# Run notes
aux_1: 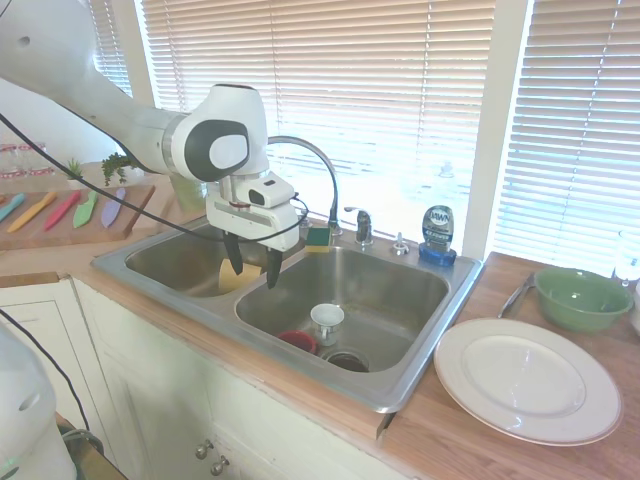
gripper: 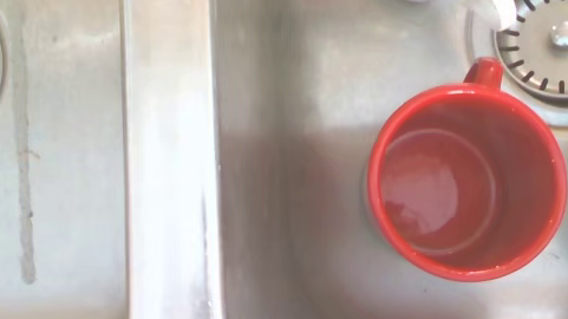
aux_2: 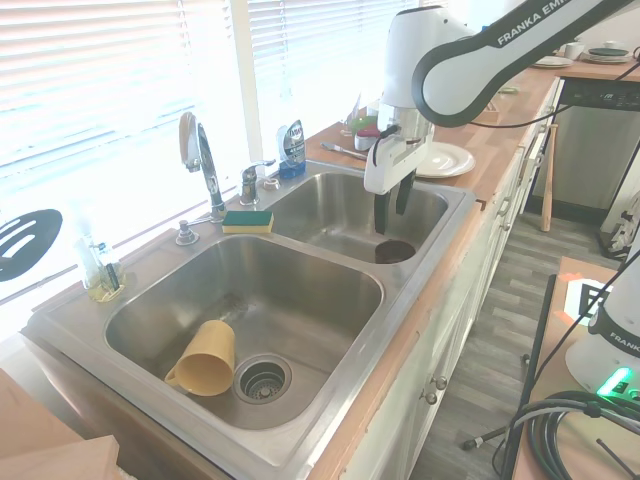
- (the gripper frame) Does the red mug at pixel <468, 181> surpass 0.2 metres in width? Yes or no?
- No
